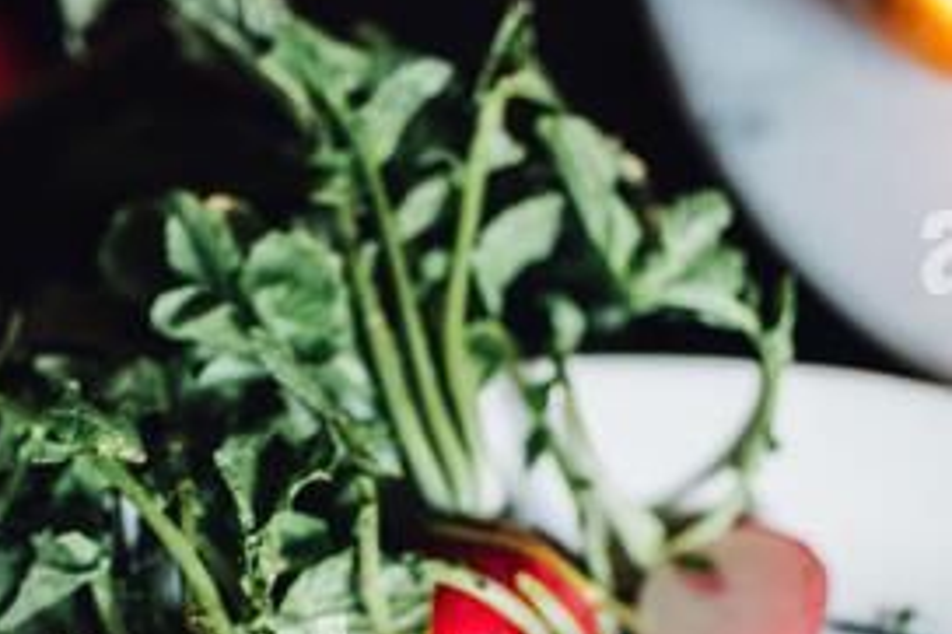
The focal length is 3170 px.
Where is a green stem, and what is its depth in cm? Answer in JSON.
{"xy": [463, 264], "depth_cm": 46.0}
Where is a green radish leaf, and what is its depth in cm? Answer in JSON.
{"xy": [596, 187], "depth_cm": 46.5}
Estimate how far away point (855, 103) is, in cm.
48.1
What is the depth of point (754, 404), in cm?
47.0
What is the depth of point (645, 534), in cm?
47.3
